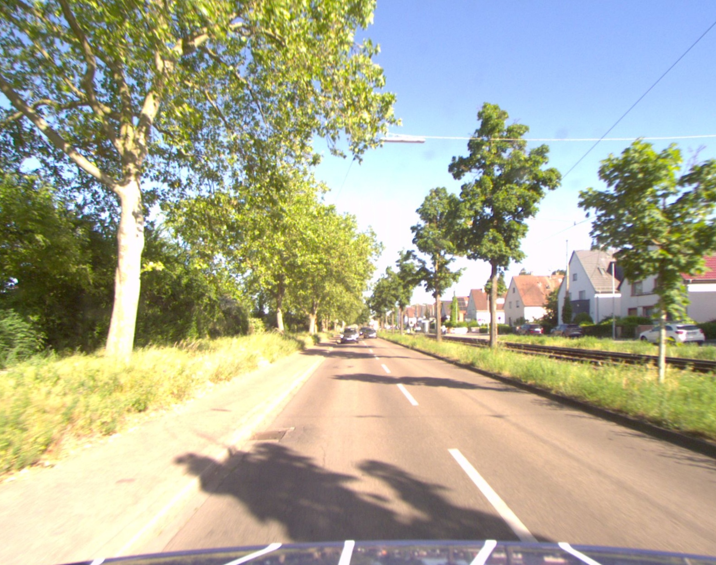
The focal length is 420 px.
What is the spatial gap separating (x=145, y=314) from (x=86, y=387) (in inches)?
653

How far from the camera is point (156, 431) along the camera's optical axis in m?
6.21

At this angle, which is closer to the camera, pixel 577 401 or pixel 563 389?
pixel 577 401

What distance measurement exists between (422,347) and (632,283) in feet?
61.7

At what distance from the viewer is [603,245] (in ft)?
27.3

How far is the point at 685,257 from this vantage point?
695cm

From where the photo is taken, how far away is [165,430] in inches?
244

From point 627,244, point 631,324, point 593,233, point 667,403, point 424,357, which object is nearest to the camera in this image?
point 667,403

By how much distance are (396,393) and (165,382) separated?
551 cm

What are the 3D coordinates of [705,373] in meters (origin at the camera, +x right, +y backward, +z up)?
(11.91, -14.27, -3.18)

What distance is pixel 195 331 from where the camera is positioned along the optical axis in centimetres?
2637

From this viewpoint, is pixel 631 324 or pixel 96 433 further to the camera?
pixel 631 324

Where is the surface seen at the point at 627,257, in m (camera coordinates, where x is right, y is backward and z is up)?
(4.97, -7.91, 0.42)

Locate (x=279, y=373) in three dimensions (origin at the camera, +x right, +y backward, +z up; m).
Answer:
(-2.73, -14.16, -3.19)

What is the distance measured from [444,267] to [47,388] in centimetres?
2203

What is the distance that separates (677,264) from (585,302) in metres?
53.0

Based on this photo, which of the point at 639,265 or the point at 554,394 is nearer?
the point at 639,265

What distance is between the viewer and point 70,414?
4.93 meters

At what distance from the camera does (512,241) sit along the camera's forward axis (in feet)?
50.8

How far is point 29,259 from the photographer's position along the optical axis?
1125 cm

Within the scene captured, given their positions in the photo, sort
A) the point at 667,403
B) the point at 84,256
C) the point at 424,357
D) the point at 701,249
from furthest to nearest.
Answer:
1. the point at 424,357
2. the point at 84,256
3. the point at 701,249
4. the point at 667,403

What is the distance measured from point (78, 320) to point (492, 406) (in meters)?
14.8

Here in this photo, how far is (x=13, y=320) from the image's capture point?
11986 millimetres
